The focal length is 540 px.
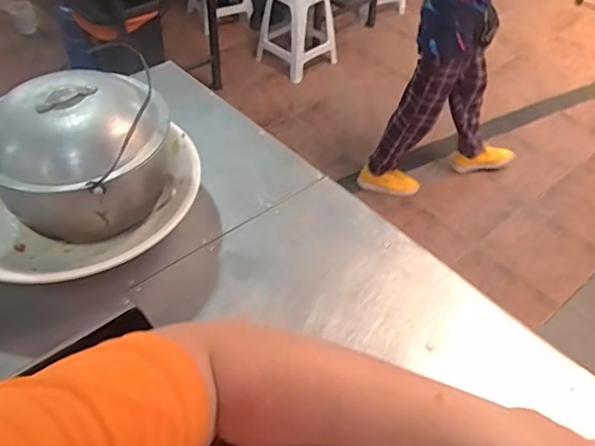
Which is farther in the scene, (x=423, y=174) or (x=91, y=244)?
(x=423, y=174)

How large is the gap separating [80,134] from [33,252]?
171 millimetres

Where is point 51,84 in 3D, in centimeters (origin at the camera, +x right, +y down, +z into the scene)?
(-27.1, -15.3, 59.5)

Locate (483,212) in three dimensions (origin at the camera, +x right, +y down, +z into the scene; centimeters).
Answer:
(87.2, -5.1, 256.4)

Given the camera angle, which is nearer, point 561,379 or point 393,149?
point 561,379

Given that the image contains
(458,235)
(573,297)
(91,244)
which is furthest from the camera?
(458,235)

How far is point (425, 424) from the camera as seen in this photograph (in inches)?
14.12

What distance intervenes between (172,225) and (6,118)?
0.206m

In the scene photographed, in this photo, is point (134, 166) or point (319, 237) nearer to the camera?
point (134, 166)

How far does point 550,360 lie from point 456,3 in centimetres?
159.2

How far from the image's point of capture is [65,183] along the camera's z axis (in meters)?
0.541

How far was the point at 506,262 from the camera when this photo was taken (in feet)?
7.832

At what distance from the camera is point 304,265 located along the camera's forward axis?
635 millimetres

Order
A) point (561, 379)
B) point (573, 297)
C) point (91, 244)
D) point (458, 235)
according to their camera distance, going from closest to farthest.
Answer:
point (561, 379) → point (91, 244) → point (573, 297) → point (458, 235)

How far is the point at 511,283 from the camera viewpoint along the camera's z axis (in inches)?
90.94

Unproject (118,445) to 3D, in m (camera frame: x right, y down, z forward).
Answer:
(-0.093, 0.116, 0.281)

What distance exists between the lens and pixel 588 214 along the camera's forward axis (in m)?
2.599

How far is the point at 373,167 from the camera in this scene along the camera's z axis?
8.520ft

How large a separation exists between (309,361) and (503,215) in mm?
2405

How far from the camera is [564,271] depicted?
2.349m

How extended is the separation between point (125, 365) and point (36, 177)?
0.317 metres

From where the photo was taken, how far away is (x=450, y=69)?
204.3cm

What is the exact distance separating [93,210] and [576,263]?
7.602 feet
